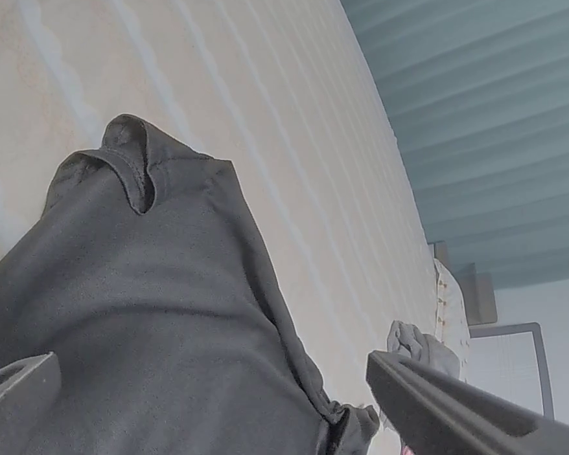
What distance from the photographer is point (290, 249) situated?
0.35m

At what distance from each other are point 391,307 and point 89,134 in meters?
0.66

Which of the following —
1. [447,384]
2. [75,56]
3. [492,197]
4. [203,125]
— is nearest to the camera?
[447,384]

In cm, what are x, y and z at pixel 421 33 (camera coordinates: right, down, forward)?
(59.5, -77.4, 123.7)

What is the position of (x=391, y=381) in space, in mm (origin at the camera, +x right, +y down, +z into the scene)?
(30, 42, 88)

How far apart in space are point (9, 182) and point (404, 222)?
0.97 meters

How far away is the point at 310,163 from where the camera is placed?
1.448 ft

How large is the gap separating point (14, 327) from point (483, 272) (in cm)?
211.5

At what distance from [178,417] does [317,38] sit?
26.57 inches

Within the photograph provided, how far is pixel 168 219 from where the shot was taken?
0.689 feet

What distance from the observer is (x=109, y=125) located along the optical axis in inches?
7.10

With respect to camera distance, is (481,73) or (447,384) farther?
(481,73)

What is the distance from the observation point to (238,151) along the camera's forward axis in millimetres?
302

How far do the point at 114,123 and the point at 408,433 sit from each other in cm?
20.6

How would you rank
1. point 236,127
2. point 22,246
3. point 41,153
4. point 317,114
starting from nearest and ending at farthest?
point 22,246 < point 41,153 < point 236,127 < point 317,114

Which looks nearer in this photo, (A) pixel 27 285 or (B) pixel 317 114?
(A) pixel 27 285

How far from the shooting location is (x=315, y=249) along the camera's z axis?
409 millimetres

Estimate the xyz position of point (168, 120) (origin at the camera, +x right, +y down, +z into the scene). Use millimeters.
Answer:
(-84, -80, 229)

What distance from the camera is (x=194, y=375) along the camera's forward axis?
0.695 ft

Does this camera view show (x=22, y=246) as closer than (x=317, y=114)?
Yes

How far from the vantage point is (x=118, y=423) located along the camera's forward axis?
158 mm

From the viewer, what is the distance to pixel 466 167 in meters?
1.49

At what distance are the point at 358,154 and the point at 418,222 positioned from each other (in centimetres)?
69.5
